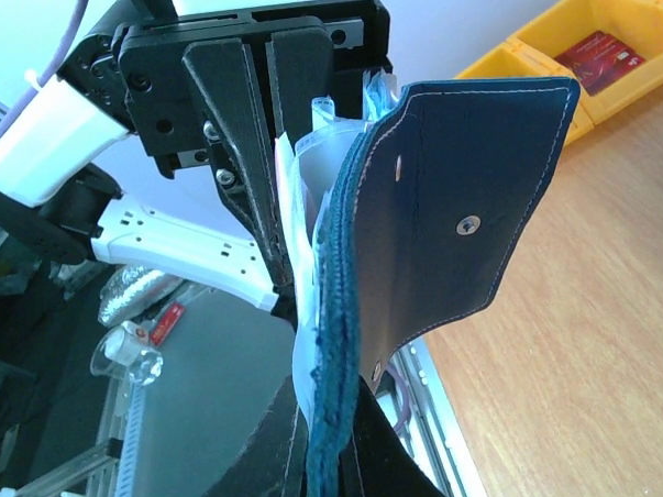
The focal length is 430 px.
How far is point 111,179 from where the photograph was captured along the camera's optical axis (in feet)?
1.46

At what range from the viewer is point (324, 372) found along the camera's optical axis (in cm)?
7.1

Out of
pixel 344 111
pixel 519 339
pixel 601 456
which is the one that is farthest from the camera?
pixel 519 339

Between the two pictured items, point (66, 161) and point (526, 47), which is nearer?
point (66, 161)

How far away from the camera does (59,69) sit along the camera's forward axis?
0.25 m

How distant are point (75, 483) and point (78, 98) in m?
0.72

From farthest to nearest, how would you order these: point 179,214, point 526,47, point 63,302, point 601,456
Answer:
point 63,302, point 179,214, point 526,47, point 601,456

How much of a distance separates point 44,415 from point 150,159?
9.686 ft

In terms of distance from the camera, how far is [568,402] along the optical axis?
0.38 m

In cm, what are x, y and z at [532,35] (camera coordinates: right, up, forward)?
(27.2, 28.8, 58.3)

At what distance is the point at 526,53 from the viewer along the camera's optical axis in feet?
1.80

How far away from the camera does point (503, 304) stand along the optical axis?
47.0 cm

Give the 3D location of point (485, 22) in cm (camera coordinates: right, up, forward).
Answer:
(22.7, 33.4, 63.5)

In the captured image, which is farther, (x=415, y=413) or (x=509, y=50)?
(x=509, y=50)

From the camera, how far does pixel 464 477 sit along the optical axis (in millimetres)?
401

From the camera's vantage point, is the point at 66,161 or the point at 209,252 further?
the point at 209,252

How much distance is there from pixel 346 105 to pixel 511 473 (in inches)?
14.12

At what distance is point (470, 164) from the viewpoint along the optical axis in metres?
0.12

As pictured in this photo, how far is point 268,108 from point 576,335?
0.39 metres

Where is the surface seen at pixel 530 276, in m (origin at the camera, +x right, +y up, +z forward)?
(0.213, -0.030, 0.468)

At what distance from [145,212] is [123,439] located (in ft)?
1.57

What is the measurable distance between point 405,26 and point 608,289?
0.44m

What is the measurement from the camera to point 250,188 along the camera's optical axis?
0.398 ft
